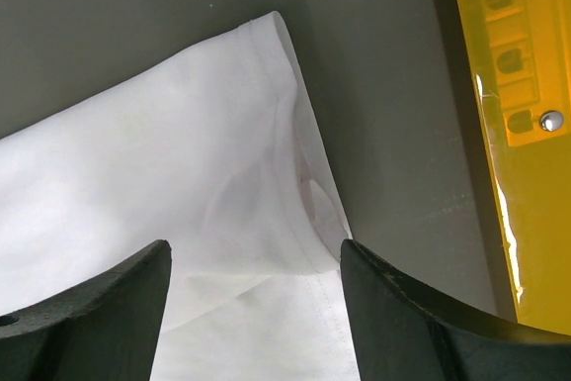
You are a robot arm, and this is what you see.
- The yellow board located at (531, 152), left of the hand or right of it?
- Should be right.
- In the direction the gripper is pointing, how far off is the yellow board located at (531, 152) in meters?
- Still 0.031 m.
